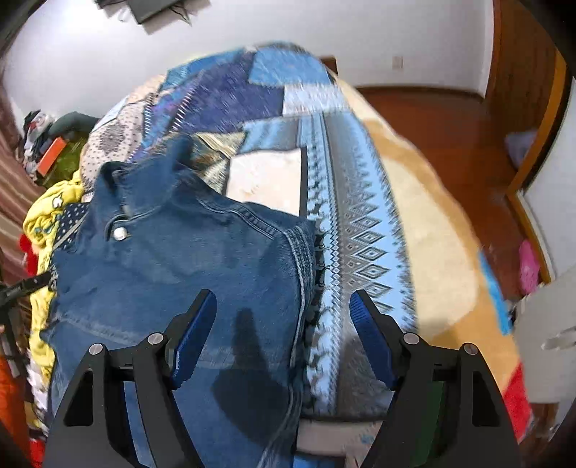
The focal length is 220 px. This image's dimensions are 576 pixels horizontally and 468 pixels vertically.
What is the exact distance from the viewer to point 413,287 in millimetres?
144

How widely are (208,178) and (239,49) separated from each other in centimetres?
52.5

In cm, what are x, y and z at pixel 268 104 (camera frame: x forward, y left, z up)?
(38.8, 3.7, 25.6)

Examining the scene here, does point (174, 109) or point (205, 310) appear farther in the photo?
point (174, 109)

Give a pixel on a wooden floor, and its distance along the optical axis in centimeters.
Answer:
(450, 132), 93.9 centimeters

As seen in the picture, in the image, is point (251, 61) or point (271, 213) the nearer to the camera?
point (271, 213)

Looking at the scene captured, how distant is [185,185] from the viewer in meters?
0.216

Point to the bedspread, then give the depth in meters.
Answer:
(356, 230), 0.179 meters

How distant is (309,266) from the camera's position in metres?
0.149

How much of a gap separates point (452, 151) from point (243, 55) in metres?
1.057

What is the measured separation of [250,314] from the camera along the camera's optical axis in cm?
15.5

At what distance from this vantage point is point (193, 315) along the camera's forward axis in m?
0.085

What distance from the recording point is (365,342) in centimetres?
9.0

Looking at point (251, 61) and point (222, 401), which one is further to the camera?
point (251, 61)

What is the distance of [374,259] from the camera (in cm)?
16.2

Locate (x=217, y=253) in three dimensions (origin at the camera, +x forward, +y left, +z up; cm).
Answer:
(19.8, 6.5, -1.8)

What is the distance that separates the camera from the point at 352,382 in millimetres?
120

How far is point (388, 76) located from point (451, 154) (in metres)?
0.726

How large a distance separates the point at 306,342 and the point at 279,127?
0.302 meters
